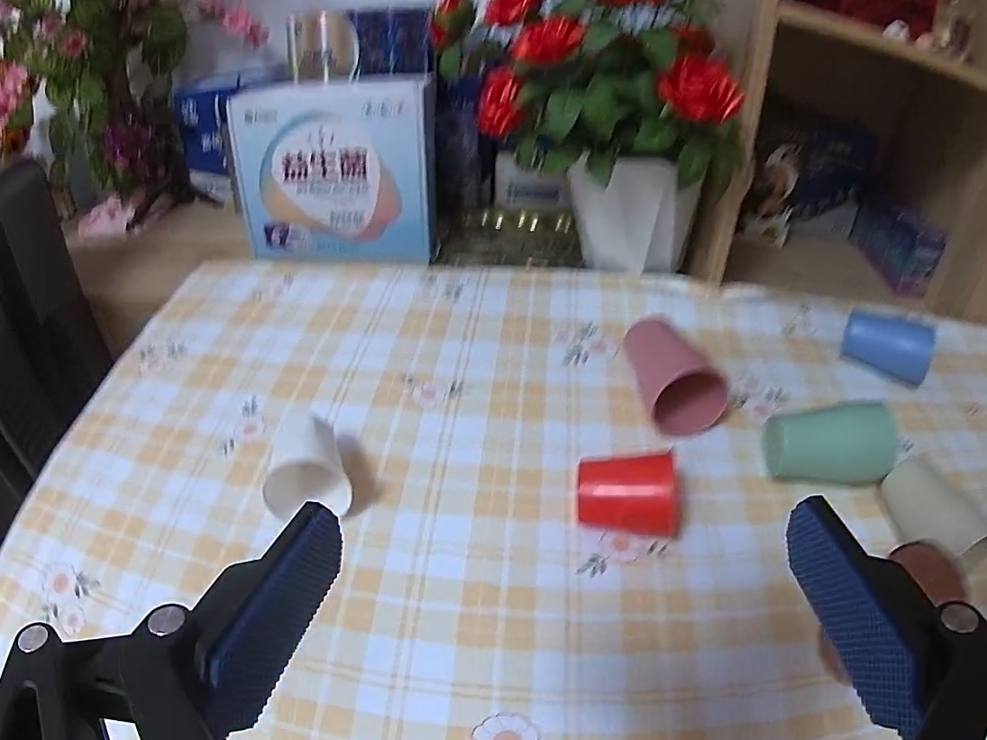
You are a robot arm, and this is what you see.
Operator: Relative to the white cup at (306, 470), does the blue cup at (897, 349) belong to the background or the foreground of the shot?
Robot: the background
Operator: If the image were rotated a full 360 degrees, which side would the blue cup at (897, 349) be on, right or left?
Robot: right
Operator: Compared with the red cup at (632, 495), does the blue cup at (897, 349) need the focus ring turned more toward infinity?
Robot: yes
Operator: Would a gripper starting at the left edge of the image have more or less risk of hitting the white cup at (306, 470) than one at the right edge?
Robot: more
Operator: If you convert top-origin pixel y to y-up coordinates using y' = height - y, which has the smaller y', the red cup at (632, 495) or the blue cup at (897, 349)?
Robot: the red cup
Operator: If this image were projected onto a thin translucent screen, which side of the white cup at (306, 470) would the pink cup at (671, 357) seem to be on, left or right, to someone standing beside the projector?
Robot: right
